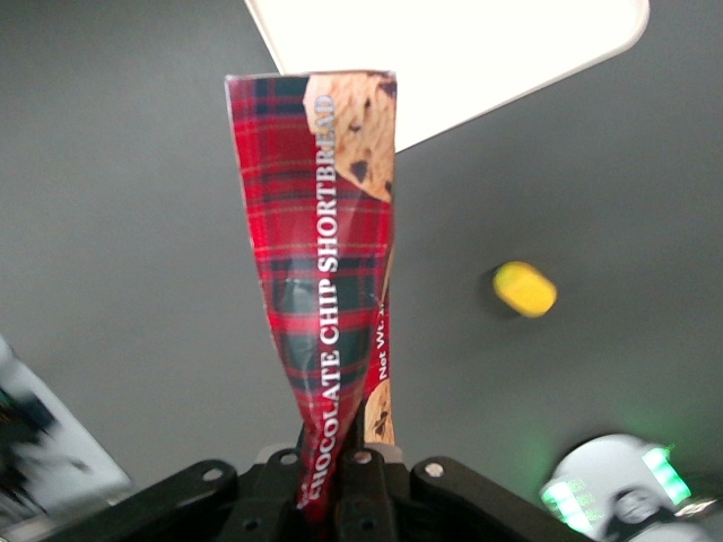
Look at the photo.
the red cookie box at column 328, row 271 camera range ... 95mm.
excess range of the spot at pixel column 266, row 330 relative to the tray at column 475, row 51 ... 115mm.
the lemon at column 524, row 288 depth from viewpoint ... 540mm.
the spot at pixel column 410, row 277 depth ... 566mm.
